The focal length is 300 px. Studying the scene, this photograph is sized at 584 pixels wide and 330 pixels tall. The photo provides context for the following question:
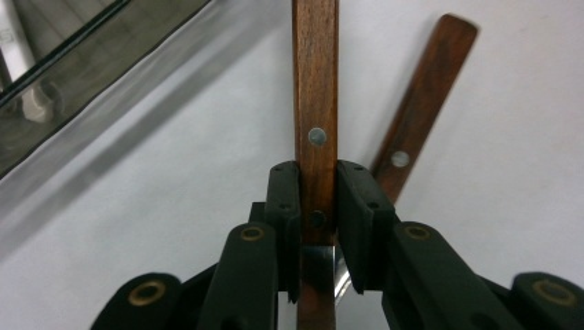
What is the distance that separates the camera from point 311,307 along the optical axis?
0.299 feet

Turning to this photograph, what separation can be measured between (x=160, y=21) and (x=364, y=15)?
0.260 feet

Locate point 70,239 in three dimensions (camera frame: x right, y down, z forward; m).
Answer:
(-0.087, 0.029, 0.116)

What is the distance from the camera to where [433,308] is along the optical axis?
48mm

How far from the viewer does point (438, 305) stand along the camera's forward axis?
4.7cm

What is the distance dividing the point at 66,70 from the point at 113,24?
0.02 m

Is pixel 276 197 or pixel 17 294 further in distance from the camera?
pixel 17 294

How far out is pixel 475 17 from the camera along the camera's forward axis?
12.4 cm

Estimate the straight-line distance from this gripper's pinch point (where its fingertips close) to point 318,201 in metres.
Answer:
0.03

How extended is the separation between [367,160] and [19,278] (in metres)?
0.14

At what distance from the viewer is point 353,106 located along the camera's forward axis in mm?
122

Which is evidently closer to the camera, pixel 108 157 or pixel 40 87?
pixel 40 87

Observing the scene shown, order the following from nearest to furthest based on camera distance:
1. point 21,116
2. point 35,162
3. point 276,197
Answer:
point 276,197 < point 21,116 < point 35,162

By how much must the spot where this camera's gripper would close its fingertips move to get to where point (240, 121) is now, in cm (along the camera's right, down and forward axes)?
(-3.0, -2.5, 0.7)

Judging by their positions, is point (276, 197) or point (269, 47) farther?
point (269, 47)

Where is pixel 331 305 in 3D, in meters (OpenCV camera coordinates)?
(0.012, 0.043, 0.091)

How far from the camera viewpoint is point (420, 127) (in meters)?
0.11

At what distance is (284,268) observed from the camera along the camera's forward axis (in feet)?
0.23

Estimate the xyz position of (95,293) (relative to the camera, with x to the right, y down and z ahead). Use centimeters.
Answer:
(-7.7, 5.0, 11.6)

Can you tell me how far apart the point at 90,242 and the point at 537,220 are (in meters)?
0.18

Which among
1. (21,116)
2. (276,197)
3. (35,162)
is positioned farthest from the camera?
(35,162)

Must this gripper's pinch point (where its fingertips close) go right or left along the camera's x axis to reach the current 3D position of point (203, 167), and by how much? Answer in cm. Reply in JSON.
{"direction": "left", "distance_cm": 4.5}

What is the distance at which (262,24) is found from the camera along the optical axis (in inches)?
4.79

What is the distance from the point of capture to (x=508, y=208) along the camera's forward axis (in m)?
0.12

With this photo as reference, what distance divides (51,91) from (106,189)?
0.131 feet

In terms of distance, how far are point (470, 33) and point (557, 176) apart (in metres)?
0.07

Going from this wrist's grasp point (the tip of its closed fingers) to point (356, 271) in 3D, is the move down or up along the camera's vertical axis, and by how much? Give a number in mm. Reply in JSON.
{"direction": "down", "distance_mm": 18}
